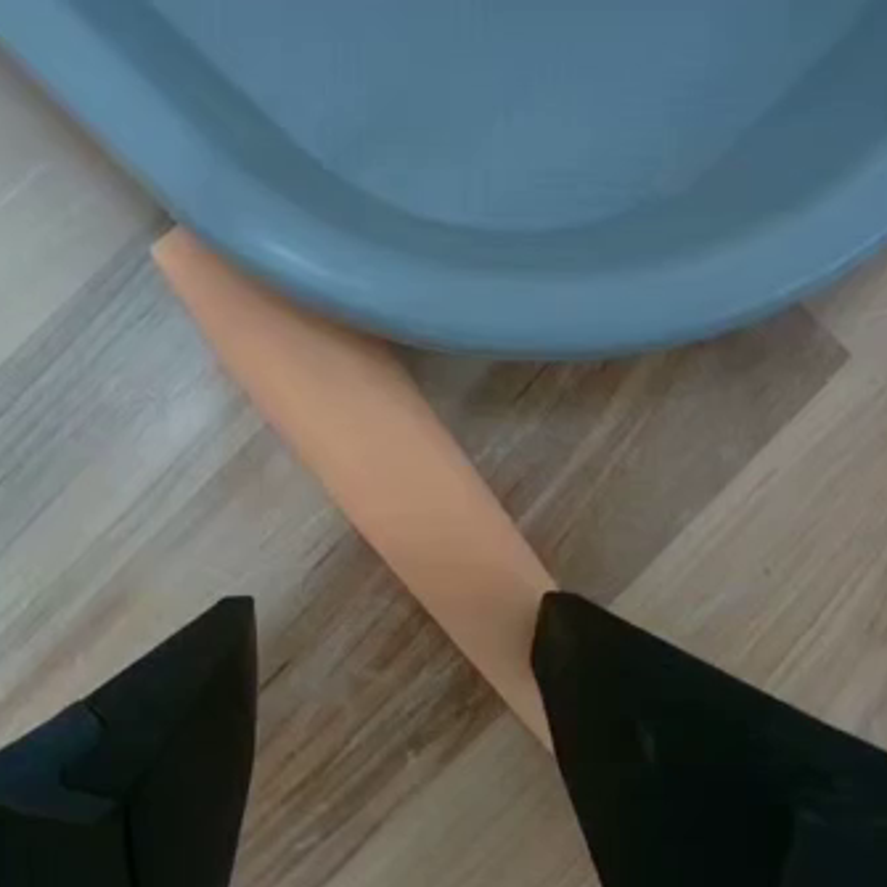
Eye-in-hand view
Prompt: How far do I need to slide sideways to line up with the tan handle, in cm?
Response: left: 0.3 centimetres

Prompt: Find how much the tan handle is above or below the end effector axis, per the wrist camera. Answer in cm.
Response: up: 1.6 centimetres

